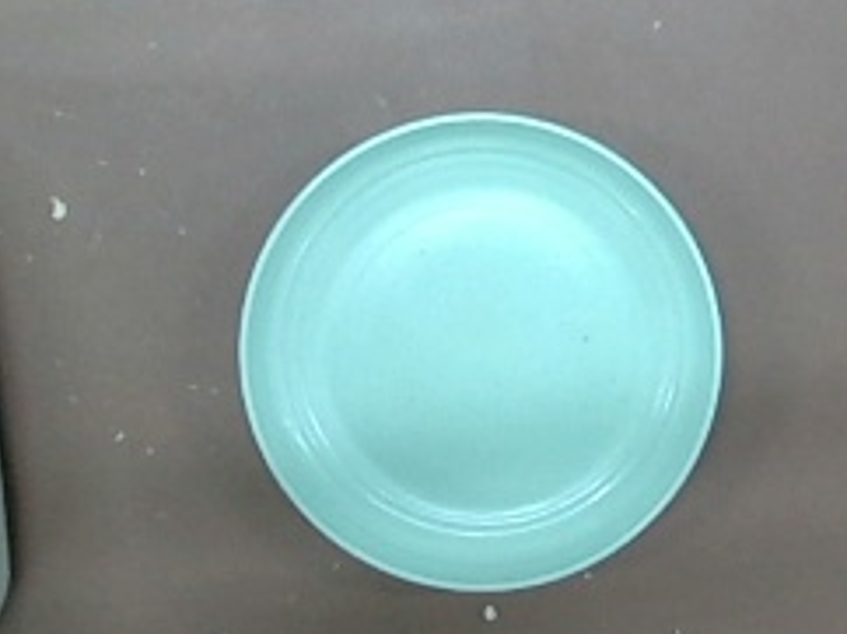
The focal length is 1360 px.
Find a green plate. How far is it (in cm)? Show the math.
Pixel: (484, 317)
Endpoints: (243, 353), (719, 353)
Apparent size = 719 - 243 = 476 px
Real size ≈ 19.7 cm
Distance = focal length · real size / apparent size = 1360 · 19.7 / 476 = 56.3 cm
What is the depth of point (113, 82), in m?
0.572
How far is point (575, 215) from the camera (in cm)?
56.8
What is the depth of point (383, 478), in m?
0.582
